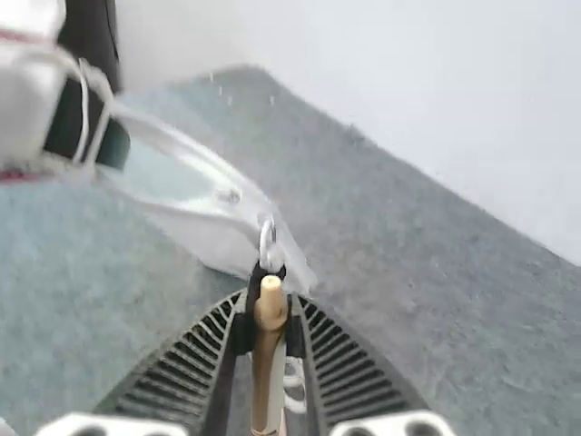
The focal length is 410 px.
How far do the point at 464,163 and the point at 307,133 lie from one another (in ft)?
0.664

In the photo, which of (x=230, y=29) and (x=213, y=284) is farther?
(x=230, y=29)

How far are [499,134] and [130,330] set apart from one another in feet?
1.323

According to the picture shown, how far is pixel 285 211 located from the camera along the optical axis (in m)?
0.444

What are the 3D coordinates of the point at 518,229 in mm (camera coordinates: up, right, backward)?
(-12, 246, -460)

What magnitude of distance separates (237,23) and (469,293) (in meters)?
0.553

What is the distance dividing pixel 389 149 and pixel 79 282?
39.0cm

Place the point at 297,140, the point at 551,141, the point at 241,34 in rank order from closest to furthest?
the point at 551,141 < the point at 297,140 < the point at 241,34

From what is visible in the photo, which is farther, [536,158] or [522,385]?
[536,158]

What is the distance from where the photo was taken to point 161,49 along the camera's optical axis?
902 millimetres

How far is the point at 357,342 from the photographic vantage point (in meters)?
0.101

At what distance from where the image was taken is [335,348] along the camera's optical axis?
99 millimetres

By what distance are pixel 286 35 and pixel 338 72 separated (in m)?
0.110

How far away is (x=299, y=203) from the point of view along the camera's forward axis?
1.490ft

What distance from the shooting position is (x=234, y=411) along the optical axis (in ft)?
0.967

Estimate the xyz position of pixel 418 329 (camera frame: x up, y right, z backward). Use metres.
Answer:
(-0.097, 0.105, -0.359)

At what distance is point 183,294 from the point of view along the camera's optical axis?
1.173 feet

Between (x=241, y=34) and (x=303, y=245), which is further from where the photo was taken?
(x=241, y=34)

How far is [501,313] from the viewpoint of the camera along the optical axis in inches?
14.97

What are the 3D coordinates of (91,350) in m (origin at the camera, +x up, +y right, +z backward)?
(-0.101, -0.160, -0.316)

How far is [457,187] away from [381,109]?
5.42 inches

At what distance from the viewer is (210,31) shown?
739 mm

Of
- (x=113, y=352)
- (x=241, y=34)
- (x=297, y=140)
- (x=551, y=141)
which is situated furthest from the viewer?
(x=241, y=34)
